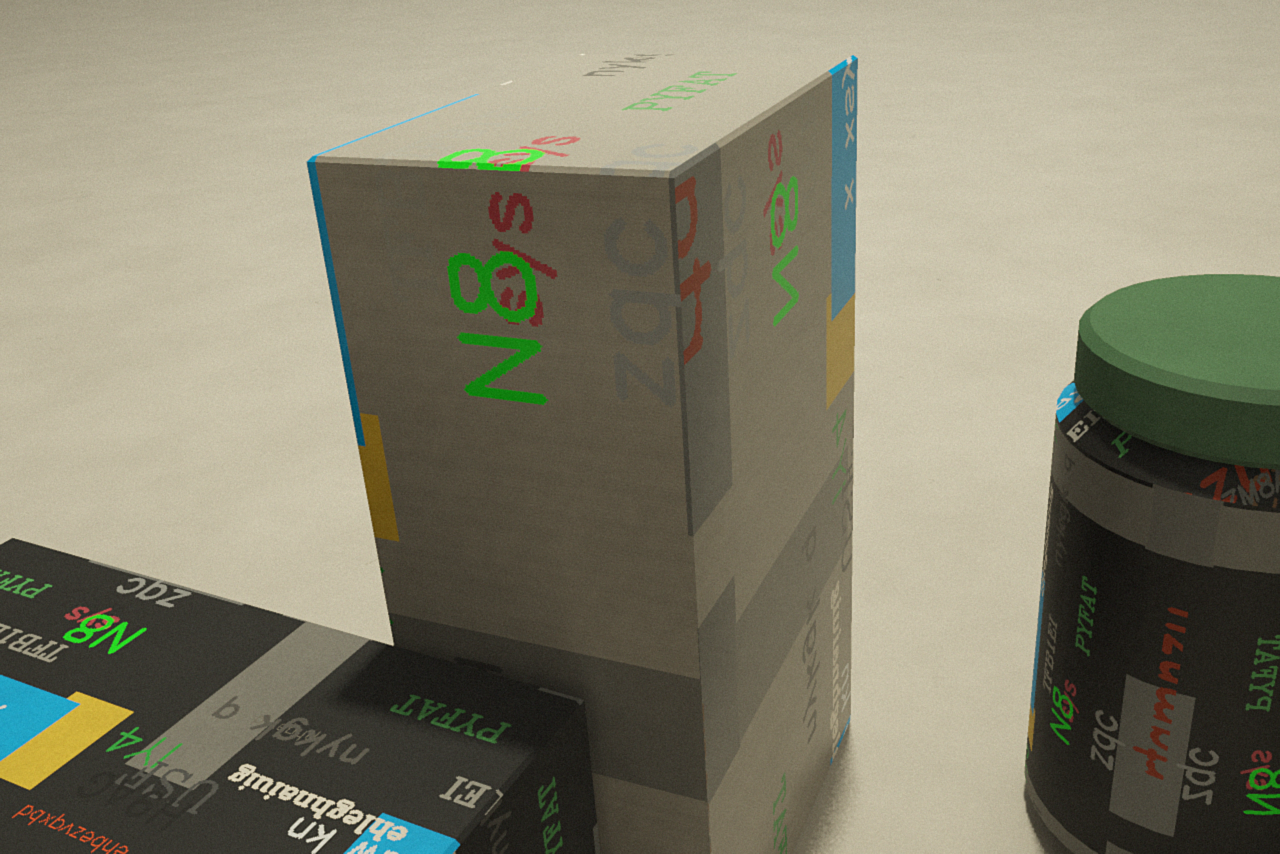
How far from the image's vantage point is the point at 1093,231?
27.08 inches

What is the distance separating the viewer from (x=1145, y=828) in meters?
0.252

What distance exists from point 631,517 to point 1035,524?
247 millimetres

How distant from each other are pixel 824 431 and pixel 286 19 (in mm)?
1879

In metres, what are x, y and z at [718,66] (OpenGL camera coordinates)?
(0.016, 0.073, -0.248)

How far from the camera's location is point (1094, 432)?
0.779 feet

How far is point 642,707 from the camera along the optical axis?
21.6 cm

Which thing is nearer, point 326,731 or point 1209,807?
point 326,731

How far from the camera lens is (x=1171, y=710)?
9.36 inches

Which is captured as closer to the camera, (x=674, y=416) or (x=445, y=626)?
(x=674, y=416)

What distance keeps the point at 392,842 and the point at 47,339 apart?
536mm

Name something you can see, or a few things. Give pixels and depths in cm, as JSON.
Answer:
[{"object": "box", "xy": [621, 414], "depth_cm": 19.1}]

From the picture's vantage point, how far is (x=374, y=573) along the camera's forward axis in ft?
1.333

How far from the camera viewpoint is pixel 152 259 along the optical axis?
2.489 ft

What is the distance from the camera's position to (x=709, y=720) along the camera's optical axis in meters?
0.214

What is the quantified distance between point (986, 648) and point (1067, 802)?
0.083 meters

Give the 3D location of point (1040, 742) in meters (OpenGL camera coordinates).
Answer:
(0.089, -0.070, -0.275)

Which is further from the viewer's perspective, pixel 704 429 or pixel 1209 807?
pixel 1209 807
